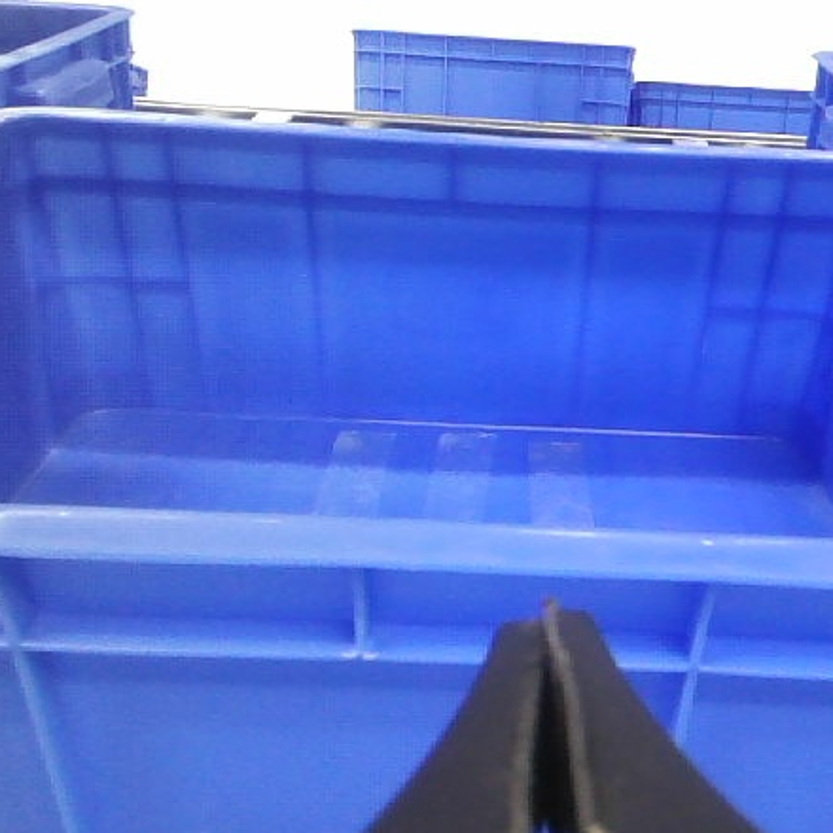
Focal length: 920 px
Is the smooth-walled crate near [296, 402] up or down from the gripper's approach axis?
Down
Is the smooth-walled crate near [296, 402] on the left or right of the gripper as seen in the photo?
Left
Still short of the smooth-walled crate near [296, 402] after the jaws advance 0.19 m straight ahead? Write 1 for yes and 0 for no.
1
